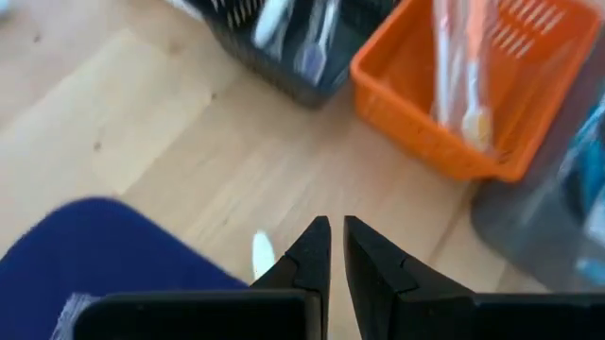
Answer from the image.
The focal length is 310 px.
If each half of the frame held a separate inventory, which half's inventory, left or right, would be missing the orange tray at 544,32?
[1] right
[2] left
2
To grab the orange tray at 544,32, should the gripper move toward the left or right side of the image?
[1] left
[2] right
2
